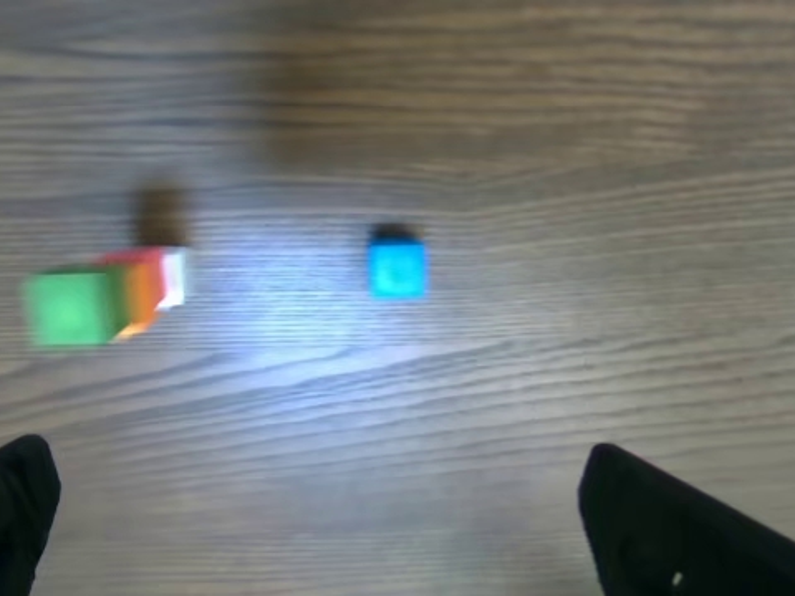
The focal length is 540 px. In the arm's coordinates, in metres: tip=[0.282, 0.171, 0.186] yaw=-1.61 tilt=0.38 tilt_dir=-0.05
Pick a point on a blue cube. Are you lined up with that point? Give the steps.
Blue cube: at (396, 267)
Where the gripper would land: (345, 278)
Error right in the image ≈ 0.026 m
Error up in the image ≈ 0.009 m
Image right, in the arm's axes = (cos(yaw), sin(yaw)) = (cos(-1.61), sin(-1.61)) = (-0.039, -0.999)
Image up, in the arm's axes = (-sin(yaw), cos(yaw)) = (0.999, -0.039)
Move = error right × image right + error up × image up = 0.026 × (-0.039, -0.999) + 0.009 × (0.999, -0.039) = (0.008, -0.026) m
Target = tip + move = (0.282, 0.171) + (0.008, -0.026) = (0.290, 0.145) m
Distance to move = √(0.008² + (-0.026)²) = 0.027 m
Lined up (within 0.02 m)? 0.027 ≥ 0.02, so no
